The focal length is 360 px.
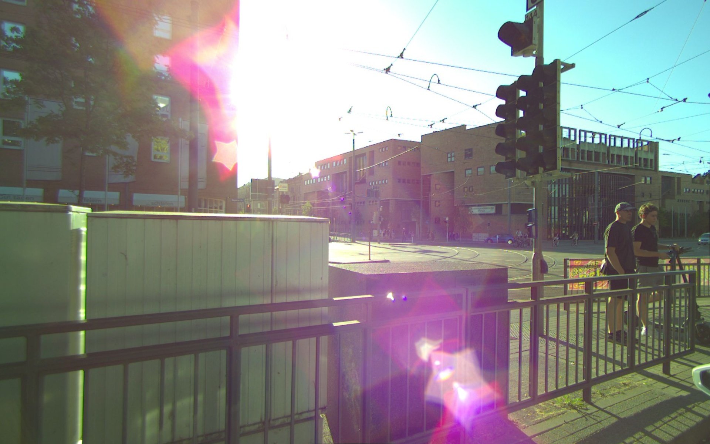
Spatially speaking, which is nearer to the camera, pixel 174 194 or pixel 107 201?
pixel 107 201

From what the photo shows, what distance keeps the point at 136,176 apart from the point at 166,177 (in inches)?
69.2

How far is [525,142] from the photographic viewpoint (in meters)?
4.87

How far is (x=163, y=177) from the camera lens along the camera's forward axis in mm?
25311

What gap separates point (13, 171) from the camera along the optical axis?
21.5 metres

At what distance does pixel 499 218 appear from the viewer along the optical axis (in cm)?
6337

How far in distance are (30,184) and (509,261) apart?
90.6 ft

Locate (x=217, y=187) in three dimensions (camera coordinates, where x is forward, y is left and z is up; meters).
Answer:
(27.02, 10.38, 2.62)

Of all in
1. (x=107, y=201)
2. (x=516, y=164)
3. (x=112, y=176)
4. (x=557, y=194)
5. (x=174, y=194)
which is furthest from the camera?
(x=557, y=194)

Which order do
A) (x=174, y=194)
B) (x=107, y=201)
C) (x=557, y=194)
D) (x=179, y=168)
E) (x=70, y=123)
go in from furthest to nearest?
(x=557, y=194), (x=174, y=194), (x=107, y=201), (x=179, y=168), (x=70, y=123)

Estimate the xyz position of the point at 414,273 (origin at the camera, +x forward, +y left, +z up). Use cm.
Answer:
(1252, -194, -163)

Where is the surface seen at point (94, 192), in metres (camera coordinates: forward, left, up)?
(23.06, 16.68, 1.92)

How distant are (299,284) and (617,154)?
84.0m

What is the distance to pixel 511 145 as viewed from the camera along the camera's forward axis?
509 centimetres

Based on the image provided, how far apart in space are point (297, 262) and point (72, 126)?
9.25 metres

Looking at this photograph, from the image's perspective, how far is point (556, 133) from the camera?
4568mm

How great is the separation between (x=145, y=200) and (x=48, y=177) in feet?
20.0

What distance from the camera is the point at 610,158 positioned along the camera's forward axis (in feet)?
236

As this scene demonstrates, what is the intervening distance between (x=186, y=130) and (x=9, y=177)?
15.8 metres

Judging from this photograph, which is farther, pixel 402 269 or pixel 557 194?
pixel 557 194

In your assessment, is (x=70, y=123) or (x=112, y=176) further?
(x=112, y=176)

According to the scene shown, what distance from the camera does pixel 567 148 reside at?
67.1 meters

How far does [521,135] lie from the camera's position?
5.12 m
